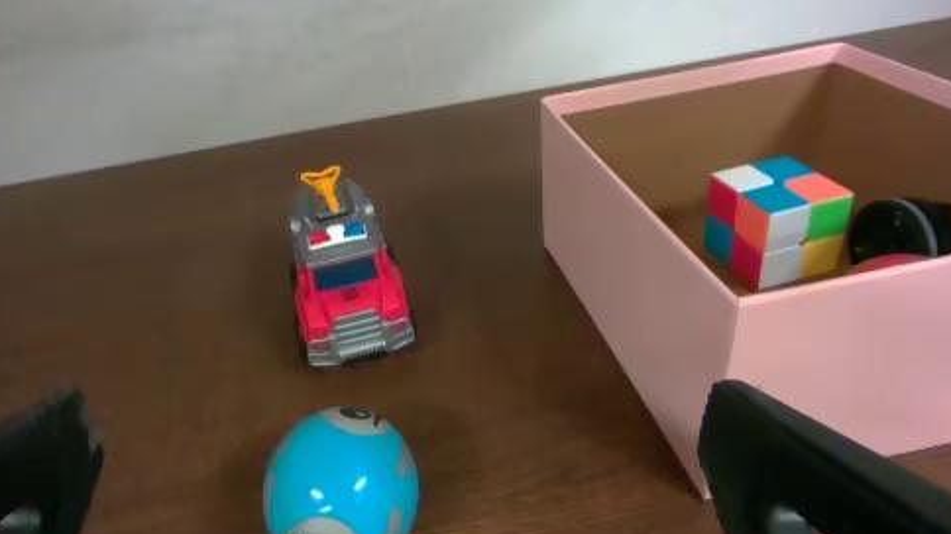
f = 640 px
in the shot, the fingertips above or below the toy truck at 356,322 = Below.
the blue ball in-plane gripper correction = 20 millimeters left, 119 millimeters down.
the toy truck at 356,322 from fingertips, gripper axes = 24 millimeters left, 131 millimeters down, 194 millimeters forward.
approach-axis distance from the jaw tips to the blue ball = 88 millimeters.
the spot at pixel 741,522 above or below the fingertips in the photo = Below.
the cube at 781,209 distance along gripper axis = 222 millimeters.
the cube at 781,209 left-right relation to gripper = Right.
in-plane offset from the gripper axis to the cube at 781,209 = 196 millimeters right, 80 millimeters down.
